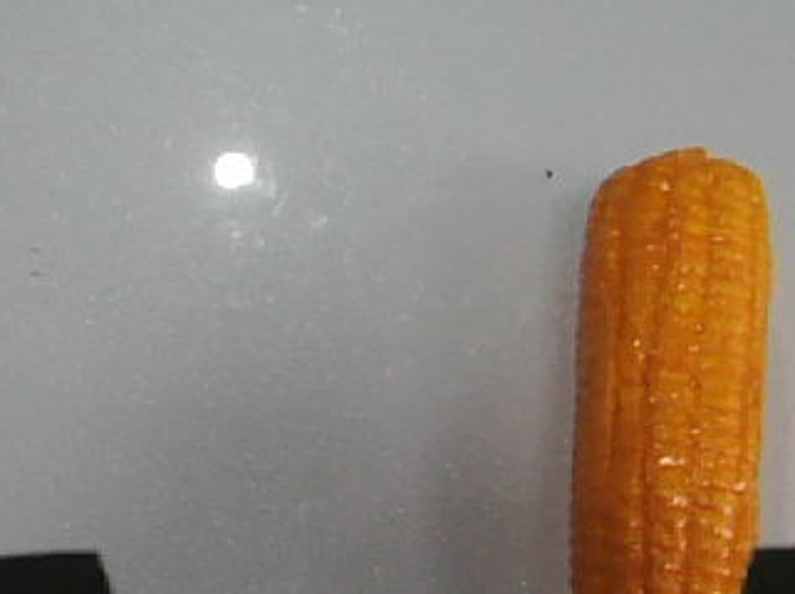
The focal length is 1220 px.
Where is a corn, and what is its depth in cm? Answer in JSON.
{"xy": [672, 325], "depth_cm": 26.7}
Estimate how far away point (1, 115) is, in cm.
34.5
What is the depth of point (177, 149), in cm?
33.9
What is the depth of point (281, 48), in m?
0.352
